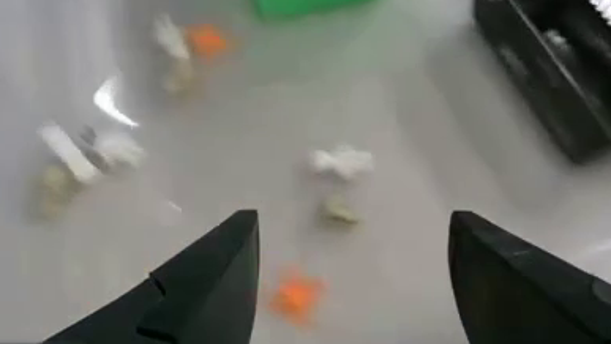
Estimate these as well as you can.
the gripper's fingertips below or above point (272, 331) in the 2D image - above
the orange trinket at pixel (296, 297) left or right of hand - left
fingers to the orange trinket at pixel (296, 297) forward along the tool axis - 4.7 in
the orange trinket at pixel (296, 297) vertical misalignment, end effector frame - 4.0 in down
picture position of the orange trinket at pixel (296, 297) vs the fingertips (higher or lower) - lower
